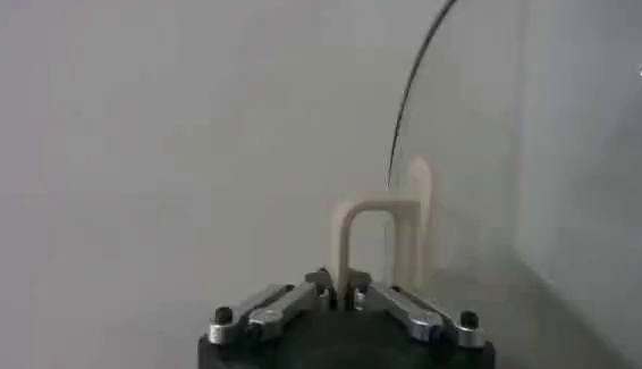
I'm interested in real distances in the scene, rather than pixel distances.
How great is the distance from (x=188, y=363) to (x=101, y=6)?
0.61 metres

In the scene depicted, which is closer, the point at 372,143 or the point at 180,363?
the point at 372,143

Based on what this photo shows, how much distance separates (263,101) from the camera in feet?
1.76

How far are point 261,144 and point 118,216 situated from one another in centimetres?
28.0

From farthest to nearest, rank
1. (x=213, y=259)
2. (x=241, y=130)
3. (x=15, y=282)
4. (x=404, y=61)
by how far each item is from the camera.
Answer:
(x=15, y=282) > (x=213, y=259) > (x=241, y=130) > (x=404, y=61)

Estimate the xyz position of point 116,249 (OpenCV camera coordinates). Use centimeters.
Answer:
(-35.1, 11.1, 63.9)

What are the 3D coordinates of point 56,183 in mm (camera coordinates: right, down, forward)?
(-438, -2, 615)

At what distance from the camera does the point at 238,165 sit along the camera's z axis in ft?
1.86

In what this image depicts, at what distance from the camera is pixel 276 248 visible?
1.964ft

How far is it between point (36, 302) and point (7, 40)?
18.20 inches

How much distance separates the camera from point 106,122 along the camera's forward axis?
22.64 inches

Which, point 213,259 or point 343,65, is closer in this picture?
point 343,65

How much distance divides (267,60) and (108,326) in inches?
22.27

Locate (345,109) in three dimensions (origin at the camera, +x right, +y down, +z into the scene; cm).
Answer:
(3.4, -10.5, 52.5)

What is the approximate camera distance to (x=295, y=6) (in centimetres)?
49.7

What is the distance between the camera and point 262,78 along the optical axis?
1.731 feet

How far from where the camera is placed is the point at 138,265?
25.29 inches

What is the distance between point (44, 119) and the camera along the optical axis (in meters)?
0.58

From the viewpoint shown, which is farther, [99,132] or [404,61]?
[99,132]

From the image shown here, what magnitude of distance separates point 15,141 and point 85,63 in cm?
18.9

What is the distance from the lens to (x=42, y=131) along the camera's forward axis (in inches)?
23.24

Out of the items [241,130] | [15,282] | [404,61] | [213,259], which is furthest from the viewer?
[15,282]

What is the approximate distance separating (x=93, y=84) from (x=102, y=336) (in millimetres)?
463
